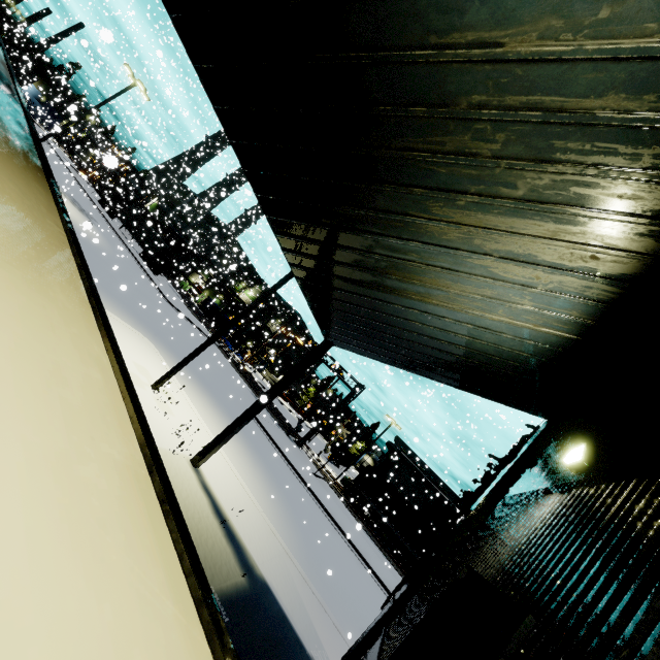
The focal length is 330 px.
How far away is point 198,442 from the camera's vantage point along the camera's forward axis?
36.0ft

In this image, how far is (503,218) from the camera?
13.1 ft

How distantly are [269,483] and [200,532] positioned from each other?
8.95 metres

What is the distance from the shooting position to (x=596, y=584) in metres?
2.04

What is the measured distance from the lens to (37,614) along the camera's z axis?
1.76ft

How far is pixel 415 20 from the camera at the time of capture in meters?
2.78

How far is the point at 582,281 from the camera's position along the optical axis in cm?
427

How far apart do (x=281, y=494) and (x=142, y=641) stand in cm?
1688

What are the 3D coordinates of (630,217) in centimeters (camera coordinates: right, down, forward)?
(305, -115, 335)

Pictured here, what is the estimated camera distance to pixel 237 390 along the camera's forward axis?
29.0 metres

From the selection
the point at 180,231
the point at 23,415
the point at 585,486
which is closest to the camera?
the point at 23,415

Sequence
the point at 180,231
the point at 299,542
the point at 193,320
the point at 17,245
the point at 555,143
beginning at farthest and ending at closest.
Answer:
the point at 180,231
the point at 193,320
the point at 299,542
the point at 555,143
the point at 17,245

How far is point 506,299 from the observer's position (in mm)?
5184

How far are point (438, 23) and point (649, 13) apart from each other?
1.41 metres

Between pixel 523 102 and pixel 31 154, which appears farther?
pixel 523 102

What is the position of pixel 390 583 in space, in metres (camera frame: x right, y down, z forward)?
(3.74, 15.68, 20.44)

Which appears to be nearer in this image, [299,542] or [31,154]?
[31,154]

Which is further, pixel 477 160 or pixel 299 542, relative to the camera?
pixel 299 542

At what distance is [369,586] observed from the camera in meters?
16.9

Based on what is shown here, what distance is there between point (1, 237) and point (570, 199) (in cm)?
448

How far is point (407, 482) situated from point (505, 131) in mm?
54424

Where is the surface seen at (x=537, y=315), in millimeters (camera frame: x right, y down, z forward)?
(3259, -235, 5176)

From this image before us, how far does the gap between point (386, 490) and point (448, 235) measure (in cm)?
3526
